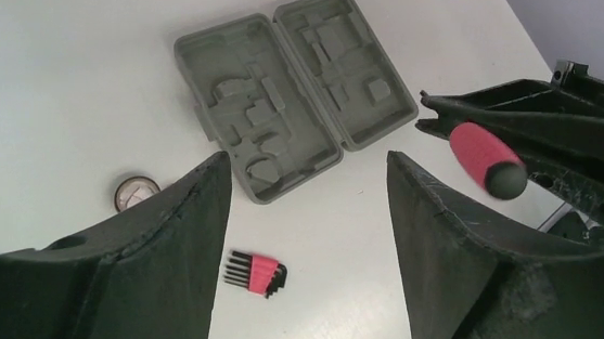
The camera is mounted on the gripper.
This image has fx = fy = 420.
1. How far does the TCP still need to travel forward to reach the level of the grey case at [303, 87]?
~26.0 centimetres
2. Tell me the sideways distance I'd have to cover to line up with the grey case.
1.0 centimetres left
